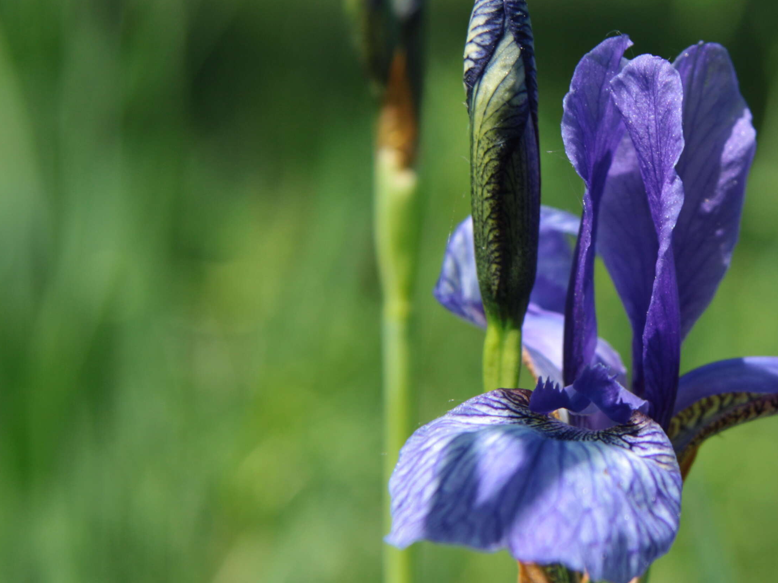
Prompt: depth of pixel (604,98)
I need it in cm. Reply in plain English.
Response: The camera depth at pixel (604,98) is 19.3 cm.

Prompt: Measure pixel (406,166) to the purple iris flower at (665,289), straight line. I need it in cm. Reply in plain English.
Response: A string stretched from pixel (406,166) to the purple iris flower at (665,289) would measure 6.2 cm.

Prompt: Now find how far pixel (392,42) is from the dark purple petal at (648,223). I need it in cm. Reply in plain English.
Response: Measured point to point, the dark purple petal at (648,223) and pixel (392,42) are 5.1 cm apart.

